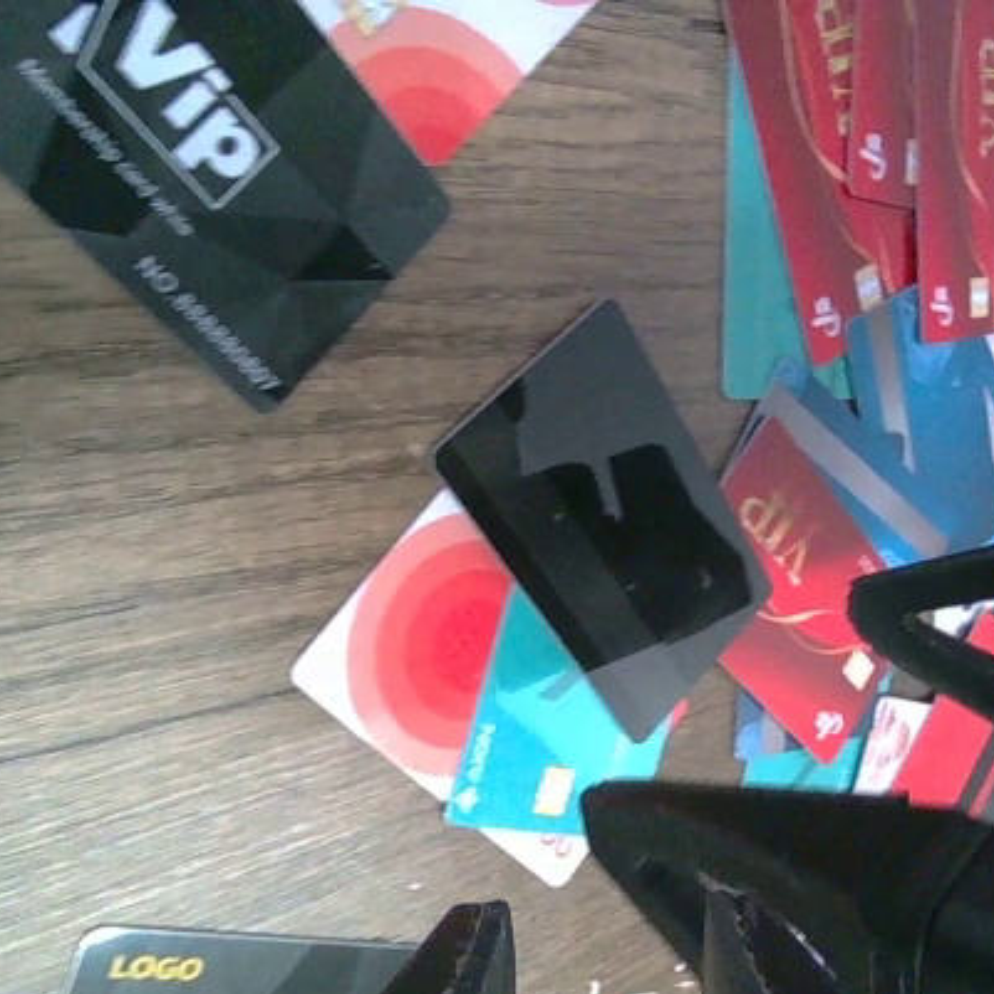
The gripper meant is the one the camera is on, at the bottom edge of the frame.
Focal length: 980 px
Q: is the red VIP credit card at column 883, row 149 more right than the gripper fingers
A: Yes
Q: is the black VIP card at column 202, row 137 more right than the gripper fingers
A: No
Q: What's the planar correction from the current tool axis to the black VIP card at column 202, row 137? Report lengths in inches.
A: left by 2.5, up by 2.9
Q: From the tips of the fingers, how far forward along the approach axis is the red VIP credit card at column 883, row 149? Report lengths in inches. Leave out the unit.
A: 7.7
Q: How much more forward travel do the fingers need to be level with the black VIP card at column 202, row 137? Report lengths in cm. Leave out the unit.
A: 9.4
